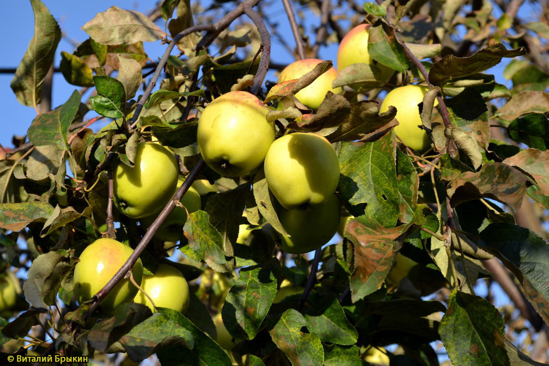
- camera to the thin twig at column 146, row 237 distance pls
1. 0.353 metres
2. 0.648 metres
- 2
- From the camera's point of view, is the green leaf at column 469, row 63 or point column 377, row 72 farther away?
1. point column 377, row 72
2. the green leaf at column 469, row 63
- 1
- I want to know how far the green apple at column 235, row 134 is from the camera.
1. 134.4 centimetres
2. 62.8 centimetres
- 2
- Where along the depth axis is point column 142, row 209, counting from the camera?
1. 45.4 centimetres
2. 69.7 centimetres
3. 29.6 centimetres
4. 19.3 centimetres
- 2
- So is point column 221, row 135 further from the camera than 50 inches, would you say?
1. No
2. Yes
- 1
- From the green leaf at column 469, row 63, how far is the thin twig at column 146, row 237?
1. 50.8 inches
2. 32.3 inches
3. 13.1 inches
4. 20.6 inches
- 3
